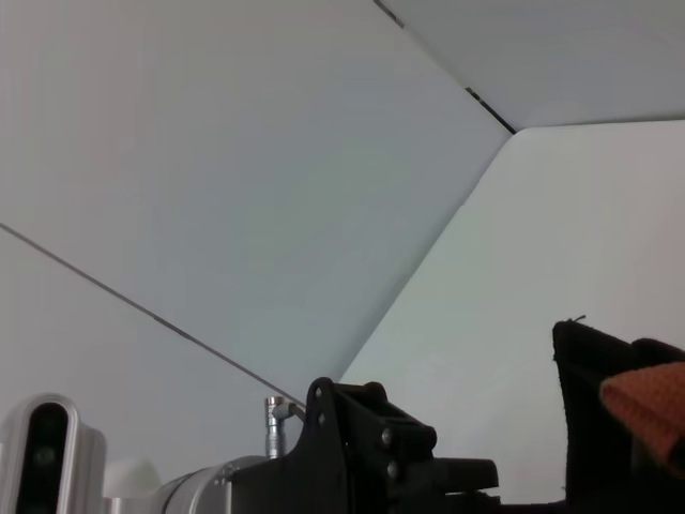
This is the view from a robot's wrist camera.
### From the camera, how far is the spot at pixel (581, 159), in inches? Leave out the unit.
24.4

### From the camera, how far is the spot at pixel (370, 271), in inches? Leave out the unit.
28.8

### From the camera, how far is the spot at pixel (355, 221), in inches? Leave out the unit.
28.1

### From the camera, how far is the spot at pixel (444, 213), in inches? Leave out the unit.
29.6

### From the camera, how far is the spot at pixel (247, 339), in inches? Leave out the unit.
27.3

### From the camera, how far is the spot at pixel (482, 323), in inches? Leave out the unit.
23.3

